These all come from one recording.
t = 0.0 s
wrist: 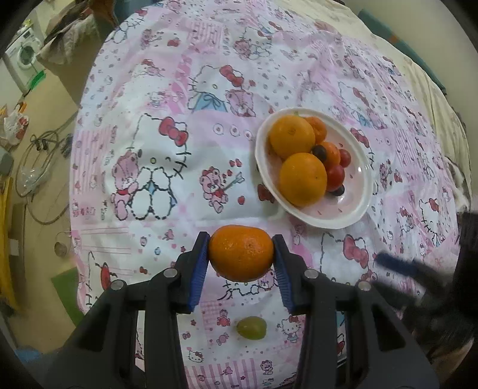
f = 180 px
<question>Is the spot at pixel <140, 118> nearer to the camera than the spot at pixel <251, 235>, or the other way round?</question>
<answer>The spot at pixel <251, 235></answer>
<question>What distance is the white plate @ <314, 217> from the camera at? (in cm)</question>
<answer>21.3 centimeters</answer>
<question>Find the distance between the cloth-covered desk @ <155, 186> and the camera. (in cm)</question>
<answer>19.4 centimeters</answer>
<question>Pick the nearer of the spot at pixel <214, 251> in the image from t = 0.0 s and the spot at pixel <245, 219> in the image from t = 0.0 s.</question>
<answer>The spot at pixel <214, 251> in the image from t = 0.0 s</answer>
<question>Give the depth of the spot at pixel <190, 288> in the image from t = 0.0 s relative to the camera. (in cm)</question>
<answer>7.1 centimeters</answer>
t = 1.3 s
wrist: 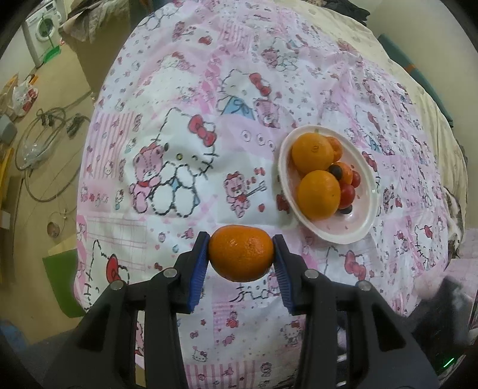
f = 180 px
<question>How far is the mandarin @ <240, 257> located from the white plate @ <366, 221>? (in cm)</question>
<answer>25.0 centimeters</answer>
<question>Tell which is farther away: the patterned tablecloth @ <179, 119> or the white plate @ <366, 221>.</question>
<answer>The white plate</answer>
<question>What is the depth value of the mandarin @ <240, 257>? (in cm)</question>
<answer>9.7 centimeters</answer>
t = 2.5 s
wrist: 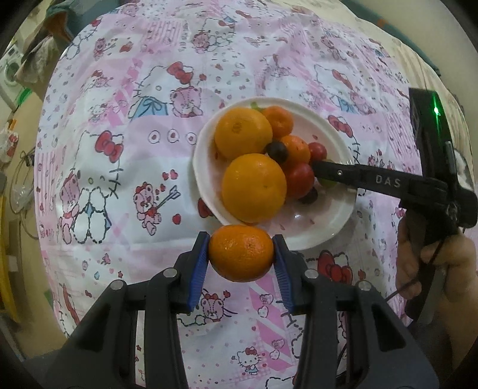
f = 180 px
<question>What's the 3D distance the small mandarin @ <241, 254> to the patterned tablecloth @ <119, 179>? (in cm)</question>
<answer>15.3 centimeters</answer>
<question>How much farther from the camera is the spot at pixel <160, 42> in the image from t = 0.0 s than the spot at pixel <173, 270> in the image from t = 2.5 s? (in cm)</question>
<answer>17.7 centimeters</answer>
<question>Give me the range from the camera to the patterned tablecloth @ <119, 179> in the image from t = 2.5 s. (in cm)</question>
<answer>16.6 centimeters</answer>
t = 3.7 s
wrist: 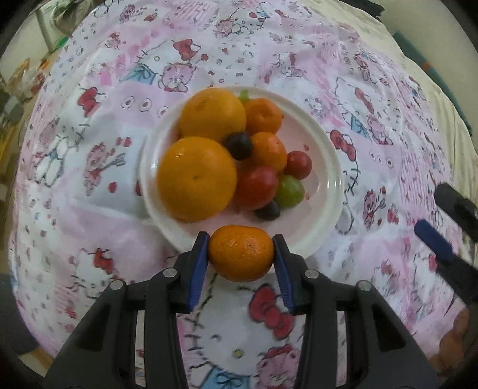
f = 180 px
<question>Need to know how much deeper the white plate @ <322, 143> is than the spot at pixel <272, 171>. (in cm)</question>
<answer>4.3 centimeters</answer>
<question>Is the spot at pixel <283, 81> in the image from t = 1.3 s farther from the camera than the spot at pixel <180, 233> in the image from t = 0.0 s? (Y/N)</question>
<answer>Y</answer>
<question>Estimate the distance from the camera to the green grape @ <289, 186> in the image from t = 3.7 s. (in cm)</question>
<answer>16.3 centimeters</answer>
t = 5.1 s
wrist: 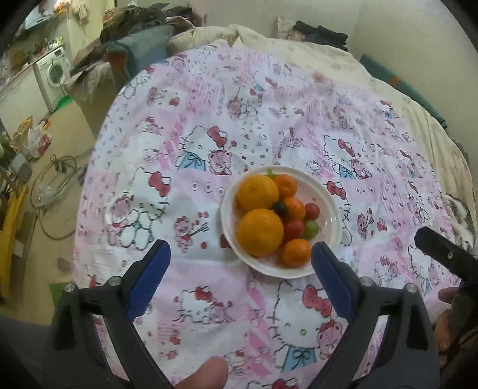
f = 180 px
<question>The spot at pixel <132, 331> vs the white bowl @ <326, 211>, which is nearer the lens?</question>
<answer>The spot at pixel <132, 331></answer>
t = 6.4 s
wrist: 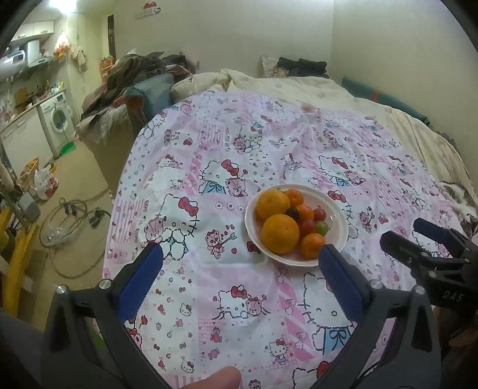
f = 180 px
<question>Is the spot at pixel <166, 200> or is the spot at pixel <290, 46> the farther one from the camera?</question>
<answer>The spot at pixel <290, 46></answer>
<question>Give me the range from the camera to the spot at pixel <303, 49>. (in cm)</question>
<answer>128.8 centimeters</answer>
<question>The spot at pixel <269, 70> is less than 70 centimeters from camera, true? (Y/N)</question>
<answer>N</answer>
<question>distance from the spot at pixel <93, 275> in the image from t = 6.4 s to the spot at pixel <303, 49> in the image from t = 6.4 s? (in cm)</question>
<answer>232.2 centimeters</answer>
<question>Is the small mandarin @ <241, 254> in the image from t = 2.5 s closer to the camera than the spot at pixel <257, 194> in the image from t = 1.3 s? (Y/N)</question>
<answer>Y</answer>
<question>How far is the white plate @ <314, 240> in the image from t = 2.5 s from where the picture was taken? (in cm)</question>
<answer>17.0 centimeters</answer>
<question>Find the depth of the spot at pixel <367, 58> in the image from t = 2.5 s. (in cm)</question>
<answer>37.5 centimeters</answer>
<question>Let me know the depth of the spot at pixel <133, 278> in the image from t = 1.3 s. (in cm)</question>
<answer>15.4 centimeters</answer>
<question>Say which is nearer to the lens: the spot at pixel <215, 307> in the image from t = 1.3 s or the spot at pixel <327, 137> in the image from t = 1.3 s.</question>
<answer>The spot at pixel <215, 307> in the image from t = 1.3 s</answer>
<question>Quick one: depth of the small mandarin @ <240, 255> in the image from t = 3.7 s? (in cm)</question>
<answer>9.9 centimeters</answer>
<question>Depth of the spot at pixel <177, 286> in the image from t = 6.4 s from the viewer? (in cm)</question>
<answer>22.8 centimeters</answer>
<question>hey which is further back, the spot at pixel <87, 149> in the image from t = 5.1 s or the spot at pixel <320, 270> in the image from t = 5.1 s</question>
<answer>The spot at pixel <87, 149> in the image from t = 5.1 s</answer>
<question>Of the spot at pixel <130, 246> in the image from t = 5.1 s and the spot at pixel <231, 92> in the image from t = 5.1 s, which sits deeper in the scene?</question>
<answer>The spot at pixel <231, 92> in the image from t = 5.1 s</answer>
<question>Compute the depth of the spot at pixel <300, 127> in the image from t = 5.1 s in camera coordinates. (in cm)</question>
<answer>42.3 centimeters</answer>
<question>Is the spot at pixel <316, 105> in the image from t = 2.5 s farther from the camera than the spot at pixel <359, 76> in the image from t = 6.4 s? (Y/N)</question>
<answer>N</answer>
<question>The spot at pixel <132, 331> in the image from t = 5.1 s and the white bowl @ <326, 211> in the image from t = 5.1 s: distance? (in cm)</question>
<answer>31.9 centimeters</answer>
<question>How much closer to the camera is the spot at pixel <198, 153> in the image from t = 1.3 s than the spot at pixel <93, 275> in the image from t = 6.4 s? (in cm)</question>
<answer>42.8 centimeters</answer>
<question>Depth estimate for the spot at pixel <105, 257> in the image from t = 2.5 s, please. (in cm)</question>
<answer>14.1 centimeters</answer>
